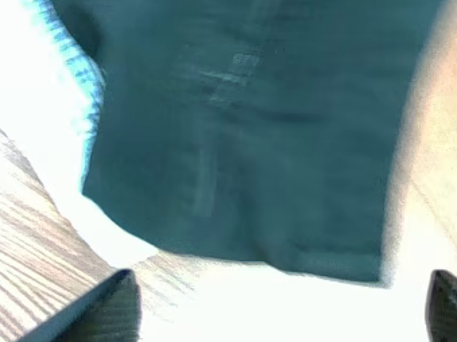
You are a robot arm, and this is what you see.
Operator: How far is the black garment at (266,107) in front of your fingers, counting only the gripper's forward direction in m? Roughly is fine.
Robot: 0.09
